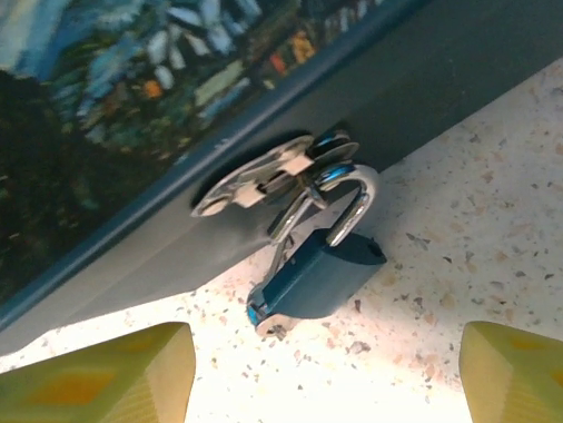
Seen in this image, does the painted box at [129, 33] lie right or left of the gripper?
left
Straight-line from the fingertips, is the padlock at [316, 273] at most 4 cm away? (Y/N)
Y
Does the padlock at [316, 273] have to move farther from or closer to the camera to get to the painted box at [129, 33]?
closer
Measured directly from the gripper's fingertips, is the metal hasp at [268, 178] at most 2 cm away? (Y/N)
N
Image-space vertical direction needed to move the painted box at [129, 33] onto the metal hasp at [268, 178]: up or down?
down
